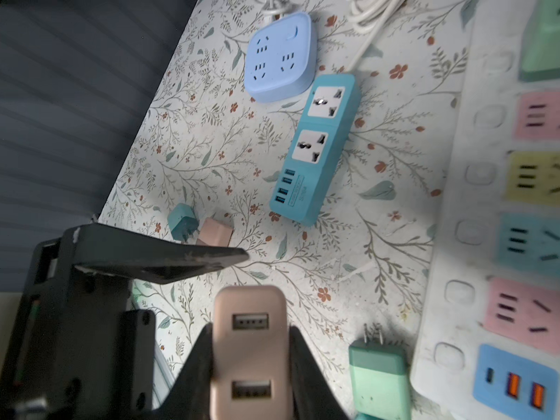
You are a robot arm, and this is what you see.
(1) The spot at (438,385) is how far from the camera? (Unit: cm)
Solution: 18.1 centimeters.
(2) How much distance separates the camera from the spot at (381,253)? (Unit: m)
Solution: 0.241 meters.
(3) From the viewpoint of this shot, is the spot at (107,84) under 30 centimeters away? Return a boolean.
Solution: False
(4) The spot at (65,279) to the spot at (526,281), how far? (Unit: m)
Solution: 0.263 meters.
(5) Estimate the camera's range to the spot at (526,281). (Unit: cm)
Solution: 17.2 centimeters.
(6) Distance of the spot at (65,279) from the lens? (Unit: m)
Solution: 0.095 meters.
